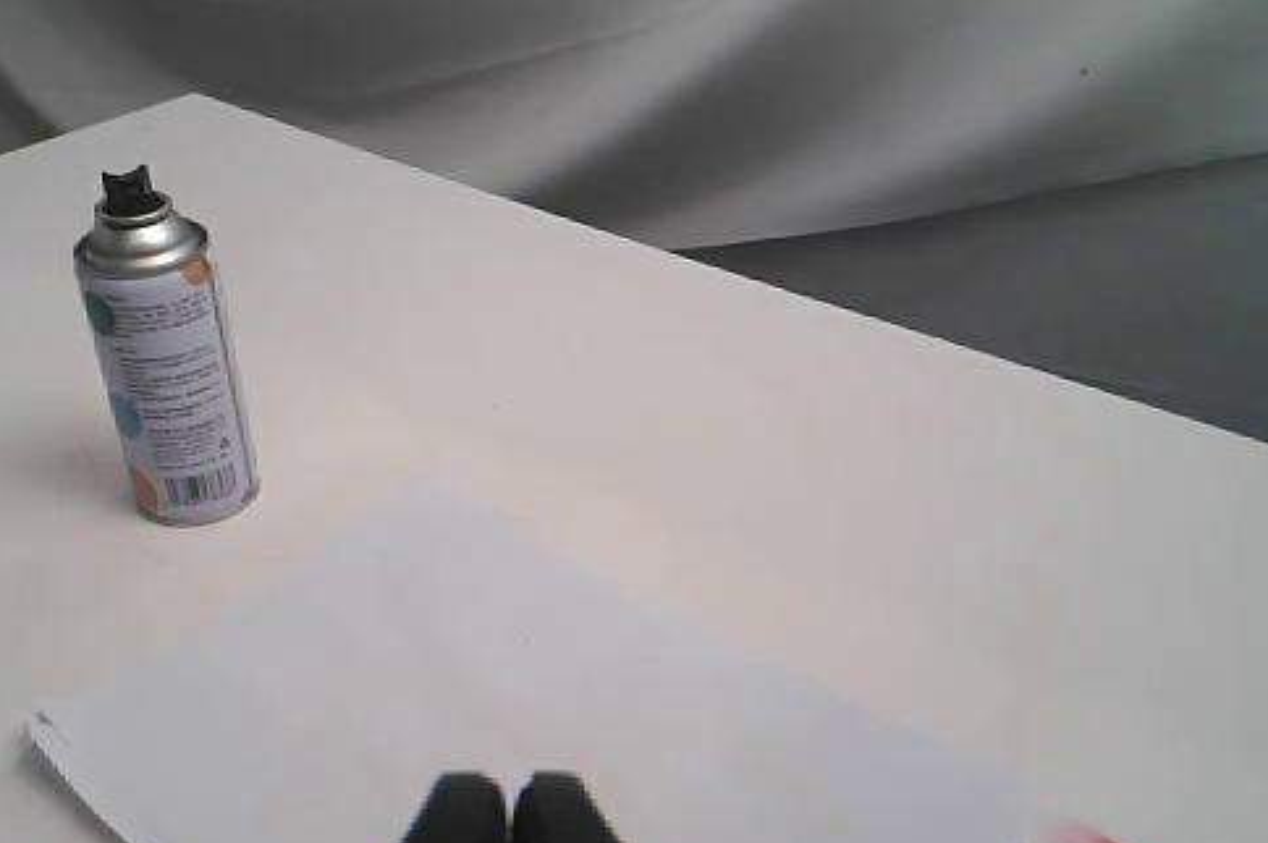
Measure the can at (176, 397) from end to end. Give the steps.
Real span ~ 15.7 cm
Edge pixels: (125, 174), (205, 521)
Apparent span = sqrt((205 - 125)**2 + (521 - 174)**2) = 356 px
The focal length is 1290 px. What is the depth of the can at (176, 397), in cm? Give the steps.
Distance = focal length * real span / apparent span = 1290 * 15.7 / 356 = 56.9 cm
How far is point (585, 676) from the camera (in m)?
0.513
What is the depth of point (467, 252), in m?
0.840
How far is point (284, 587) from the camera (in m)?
0.565
